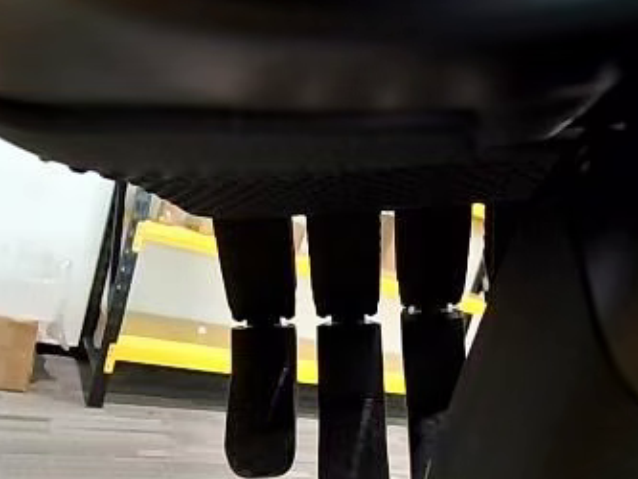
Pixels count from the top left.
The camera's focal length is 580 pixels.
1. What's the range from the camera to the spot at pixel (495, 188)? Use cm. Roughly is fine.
8 centimeters.
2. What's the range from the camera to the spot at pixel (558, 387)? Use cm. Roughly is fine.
6 centimeters.
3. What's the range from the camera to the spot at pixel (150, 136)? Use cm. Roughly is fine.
6 centimeters.
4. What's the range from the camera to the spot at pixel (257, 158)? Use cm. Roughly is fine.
7 centimeters.
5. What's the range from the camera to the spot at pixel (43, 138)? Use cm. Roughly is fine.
7 centimeters.
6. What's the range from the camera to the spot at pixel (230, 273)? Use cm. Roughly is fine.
14 centimeters.
